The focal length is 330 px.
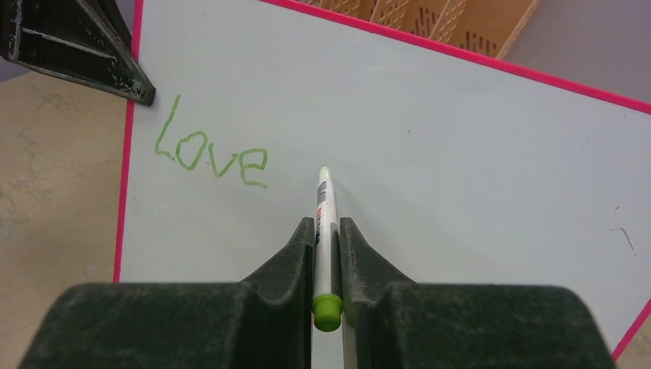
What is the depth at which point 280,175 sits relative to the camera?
248 millimetres

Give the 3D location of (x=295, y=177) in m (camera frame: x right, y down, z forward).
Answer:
(-0.027, -0.009, 0.247)

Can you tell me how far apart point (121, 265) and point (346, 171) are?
21.2 cm

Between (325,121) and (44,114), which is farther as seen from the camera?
(44,114)

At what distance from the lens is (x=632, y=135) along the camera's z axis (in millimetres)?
212

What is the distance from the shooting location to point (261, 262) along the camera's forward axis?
27.0cm

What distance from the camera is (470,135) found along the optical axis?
0.225 meters

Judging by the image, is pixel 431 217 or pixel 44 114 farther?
pixel 44 114

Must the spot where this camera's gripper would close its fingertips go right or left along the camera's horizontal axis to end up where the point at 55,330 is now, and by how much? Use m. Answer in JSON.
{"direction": "left", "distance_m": 0.025}

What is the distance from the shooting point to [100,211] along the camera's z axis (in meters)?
0.390

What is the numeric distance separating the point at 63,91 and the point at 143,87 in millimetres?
367

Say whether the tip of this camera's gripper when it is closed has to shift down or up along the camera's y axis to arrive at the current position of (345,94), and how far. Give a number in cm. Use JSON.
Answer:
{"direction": "up", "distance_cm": 8.0}

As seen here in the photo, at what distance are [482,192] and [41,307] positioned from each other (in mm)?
421

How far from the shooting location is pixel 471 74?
21.4 centimetres

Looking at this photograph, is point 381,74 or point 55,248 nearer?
point 381,74

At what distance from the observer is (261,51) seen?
0.738 feet

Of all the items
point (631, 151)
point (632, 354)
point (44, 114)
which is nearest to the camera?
point (631, 151)

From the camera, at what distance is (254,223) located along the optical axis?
26.1 centimetres

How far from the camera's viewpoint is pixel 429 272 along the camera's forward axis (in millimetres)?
257

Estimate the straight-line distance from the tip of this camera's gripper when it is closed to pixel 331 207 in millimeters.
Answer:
18

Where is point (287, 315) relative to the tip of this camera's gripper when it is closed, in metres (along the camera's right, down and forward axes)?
(-0.006, 0.005, -0.096)

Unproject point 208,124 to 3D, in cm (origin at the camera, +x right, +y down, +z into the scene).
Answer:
(-9.0, -4.8, 24.2)

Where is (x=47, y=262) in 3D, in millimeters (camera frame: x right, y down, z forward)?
(-304, 77, 351)

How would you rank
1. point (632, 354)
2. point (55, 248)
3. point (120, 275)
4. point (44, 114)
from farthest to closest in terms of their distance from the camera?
point (44, 114)
point (632, 354)
point (55, 248)
point (120, 275)

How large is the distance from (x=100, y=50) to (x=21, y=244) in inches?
10.70

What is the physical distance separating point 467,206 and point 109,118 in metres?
0.485

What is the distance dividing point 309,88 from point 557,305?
214 millimetres
